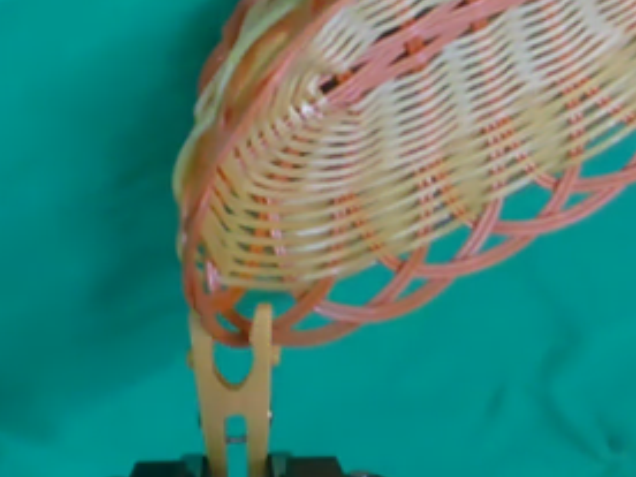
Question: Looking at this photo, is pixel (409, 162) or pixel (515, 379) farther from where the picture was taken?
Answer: Pixel (515, 379) is the more distant one.

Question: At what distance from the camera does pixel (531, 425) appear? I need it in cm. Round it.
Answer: It's about 58 cm away.

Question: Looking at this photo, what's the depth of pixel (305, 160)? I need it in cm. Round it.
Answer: Looks like 28 cm.

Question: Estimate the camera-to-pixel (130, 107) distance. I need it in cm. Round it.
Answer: Roughly 25 cm from the viewpoint.

